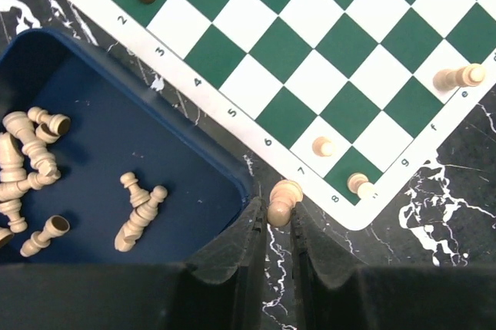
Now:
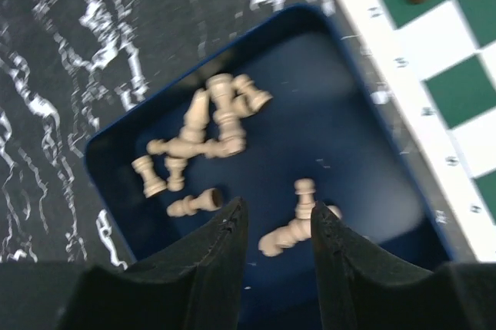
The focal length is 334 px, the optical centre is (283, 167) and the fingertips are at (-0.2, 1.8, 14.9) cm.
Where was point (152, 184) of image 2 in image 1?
out of view
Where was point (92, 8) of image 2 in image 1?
out of view
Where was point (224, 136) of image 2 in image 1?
[34, 164]
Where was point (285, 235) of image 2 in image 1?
[129, 227]
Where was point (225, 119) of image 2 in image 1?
[29, 148]
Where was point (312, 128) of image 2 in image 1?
[116, 130]
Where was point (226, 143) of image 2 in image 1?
[38, 168]
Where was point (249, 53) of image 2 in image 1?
[32, 87]
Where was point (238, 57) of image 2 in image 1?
[16, 92]
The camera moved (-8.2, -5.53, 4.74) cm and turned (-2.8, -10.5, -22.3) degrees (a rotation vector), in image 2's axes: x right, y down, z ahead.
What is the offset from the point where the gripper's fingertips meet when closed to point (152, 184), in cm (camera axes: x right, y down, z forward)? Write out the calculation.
Same point in image 1: out of view, so can't triangulate
Estimated depth ≈ 25.6 cm
Right of the camera = (x − centre x) × depth ÷ focal length = (152 − 283) × 25.6 ÷ 334 = -10.0 cm
Down from the camera = (y − centre y) × depth ÷ focal length = (184 − 167) × 25.6 ÷ 334 = 1.3 cm
Offset = (right, down, depth) − fingertips = (-10.0, 1.3, 25.6) − (-0.2, 1.8, 14.9) = (-9.8, -0.5, 10.7) cm
Between the fingers? no
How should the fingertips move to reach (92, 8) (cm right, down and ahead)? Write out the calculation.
Same point in image 1: out of view, so can't triangulate
Estimated depth ≈ 25.9 cm
Right of the camera ≈ -15.0 cm
Down from the camera ≈ -12.5 cm
Offset = (right, down, depth) − fingertips = (-15.0, -12.5, 25.9) − (-0.2, 1.8, 14.9) = (-14.8, -14.3, 11.0) cm
Between the fingers? no
